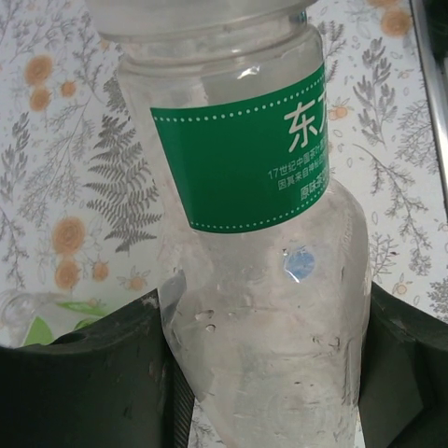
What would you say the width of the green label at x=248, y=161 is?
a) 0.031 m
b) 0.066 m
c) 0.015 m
a)
